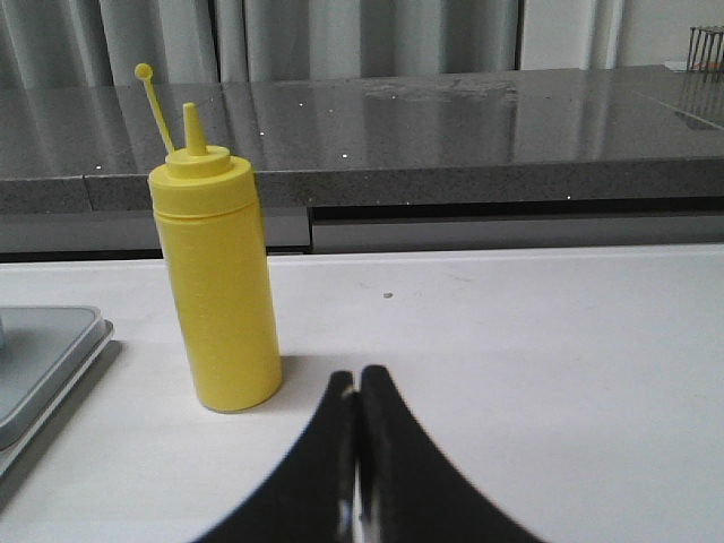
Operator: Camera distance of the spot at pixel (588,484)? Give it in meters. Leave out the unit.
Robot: 0.318
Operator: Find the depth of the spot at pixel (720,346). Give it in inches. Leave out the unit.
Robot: 16.8
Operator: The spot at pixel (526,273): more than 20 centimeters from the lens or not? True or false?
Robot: true
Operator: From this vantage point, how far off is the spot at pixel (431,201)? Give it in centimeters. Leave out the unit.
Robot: 56.2
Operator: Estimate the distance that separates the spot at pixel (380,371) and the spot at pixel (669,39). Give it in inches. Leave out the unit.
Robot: 48.2
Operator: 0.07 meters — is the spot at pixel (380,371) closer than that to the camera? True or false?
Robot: false
